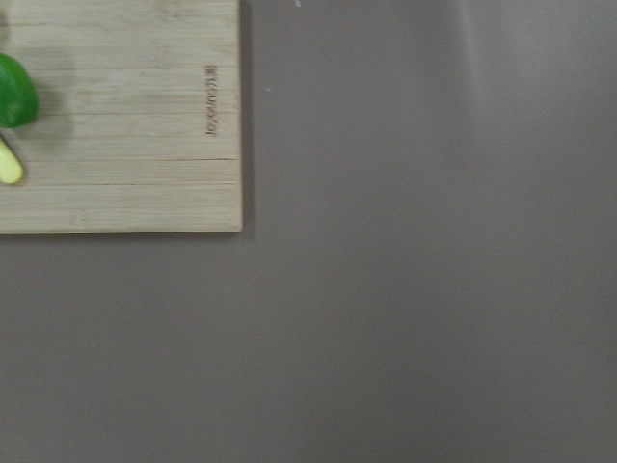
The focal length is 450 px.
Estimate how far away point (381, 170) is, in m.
0.421
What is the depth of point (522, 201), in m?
0.415
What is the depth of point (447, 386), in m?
0.392
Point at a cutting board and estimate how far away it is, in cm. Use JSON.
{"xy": [117, 116], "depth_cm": 41.5}
